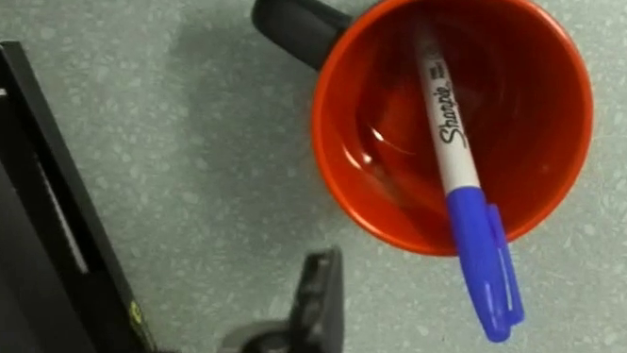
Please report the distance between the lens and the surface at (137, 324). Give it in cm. ~32.7 centimetres.
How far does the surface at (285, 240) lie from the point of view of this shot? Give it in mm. ~325 millimetres.
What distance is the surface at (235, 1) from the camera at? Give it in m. ~0.295 metres.
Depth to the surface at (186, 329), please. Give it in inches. ~13.5 inches.
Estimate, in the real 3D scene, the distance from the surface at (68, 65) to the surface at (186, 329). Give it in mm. ~133 millimetres.
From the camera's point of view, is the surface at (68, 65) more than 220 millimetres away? Yes.
